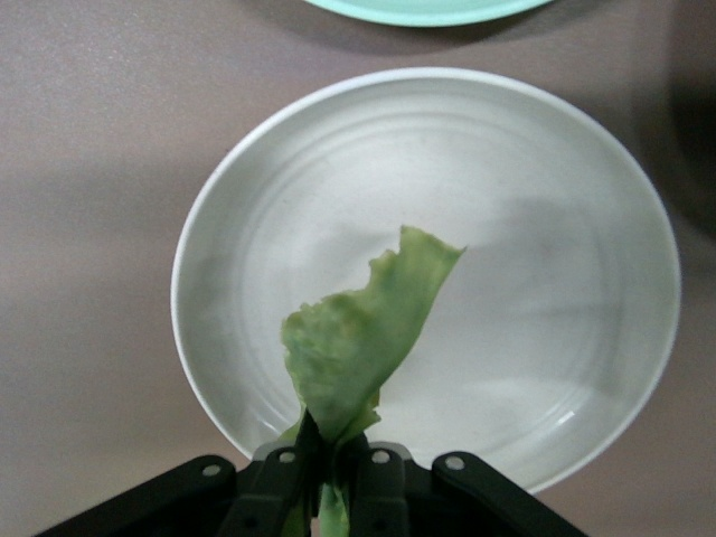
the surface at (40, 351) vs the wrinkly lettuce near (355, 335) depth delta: 84 mm.
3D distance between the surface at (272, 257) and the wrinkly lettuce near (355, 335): 67 mm.
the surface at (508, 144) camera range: 159 mm.
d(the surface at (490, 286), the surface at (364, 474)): 101 mm.
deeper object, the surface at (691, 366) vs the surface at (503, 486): The surface at (691, 366).
